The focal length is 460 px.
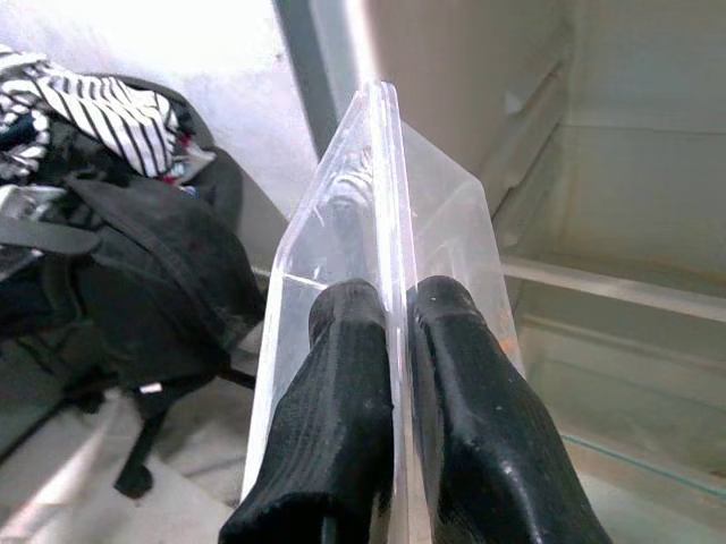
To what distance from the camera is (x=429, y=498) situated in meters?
0.067

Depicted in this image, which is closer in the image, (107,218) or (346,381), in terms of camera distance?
(346,381)

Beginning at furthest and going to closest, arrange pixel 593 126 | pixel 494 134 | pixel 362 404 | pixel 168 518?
pixel 168 518
pixel 593 126
pixel 494 134
pixel 362 404

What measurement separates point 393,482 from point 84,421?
47.82 inches

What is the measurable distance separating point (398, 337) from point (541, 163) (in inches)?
16.81

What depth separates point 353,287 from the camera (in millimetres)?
89

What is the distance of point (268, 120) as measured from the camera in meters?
0.846

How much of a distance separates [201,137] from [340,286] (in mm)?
944

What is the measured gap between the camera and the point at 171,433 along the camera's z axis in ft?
3.275

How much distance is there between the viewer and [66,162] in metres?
0.674

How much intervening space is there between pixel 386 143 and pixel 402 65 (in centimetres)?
11.1

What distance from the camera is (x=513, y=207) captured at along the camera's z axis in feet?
1.414

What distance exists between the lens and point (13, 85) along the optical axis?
2.119 ft

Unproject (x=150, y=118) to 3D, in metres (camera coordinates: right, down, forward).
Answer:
(-0.366, -0.259, 0.774)

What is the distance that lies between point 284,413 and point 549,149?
1.545 ft

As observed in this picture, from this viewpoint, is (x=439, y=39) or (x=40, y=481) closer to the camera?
(x=439, y=39)

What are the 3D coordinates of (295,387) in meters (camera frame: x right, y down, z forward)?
(-0.010, 0.017, 0.067)

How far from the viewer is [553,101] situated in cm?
43.0

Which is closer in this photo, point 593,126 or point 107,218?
point 593,126

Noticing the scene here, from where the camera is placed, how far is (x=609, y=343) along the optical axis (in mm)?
520

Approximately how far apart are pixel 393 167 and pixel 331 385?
70 mm

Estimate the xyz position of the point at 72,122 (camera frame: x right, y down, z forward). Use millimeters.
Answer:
(-448, -226, 693)

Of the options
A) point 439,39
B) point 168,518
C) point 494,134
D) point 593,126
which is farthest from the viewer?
point 168,518
